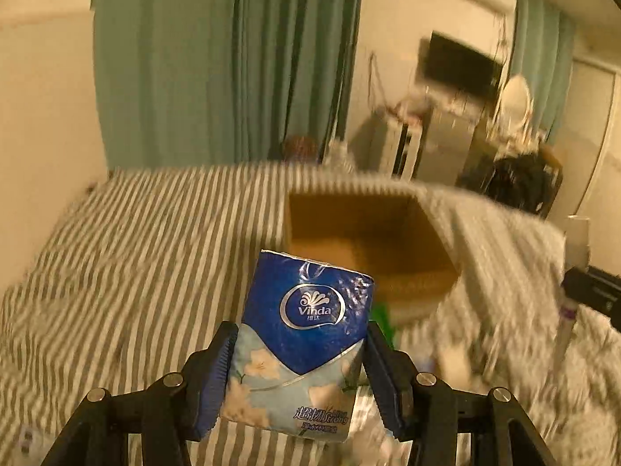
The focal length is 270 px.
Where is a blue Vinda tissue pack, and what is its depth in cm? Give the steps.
Pixel: (294, 369)
Edge pixels: (238, 334), (361, 358)
Apparent size = √((361 - 238)² + (358 - 334)²) = 125 px
Real size ≈ 4.7 cm
Distance = focal length × real size / apparent size = 270 × 4.7 / 125 = 10.2 cm
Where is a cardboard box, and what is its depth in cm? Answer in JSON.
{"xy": [383, 236], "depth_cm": 48.4}
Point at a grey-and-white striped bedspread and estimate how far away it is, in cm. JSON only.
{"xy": [132, 285], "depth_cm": 36.6}
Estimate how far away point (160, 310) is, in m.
0.345
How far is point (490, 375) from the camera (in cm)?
28.4
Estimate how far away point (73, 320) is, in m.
0.295
